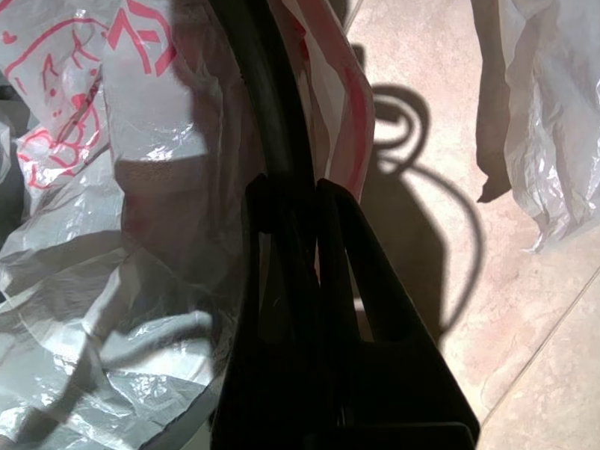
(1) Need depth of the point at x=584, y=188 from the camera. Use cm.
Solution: About 29 cm
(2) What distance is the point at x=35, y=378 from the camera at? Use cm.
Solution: About 16 cm
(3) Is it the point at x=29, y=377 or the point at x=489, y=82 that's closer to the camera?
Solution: The point at x=29, y=377
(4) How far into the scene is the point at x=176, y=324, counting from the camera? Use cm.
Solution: About 14 cm
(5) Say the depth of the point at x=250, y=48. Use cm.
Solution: About 10 cm
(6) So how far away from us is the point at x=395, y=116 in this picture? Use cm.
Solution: About 40 cm
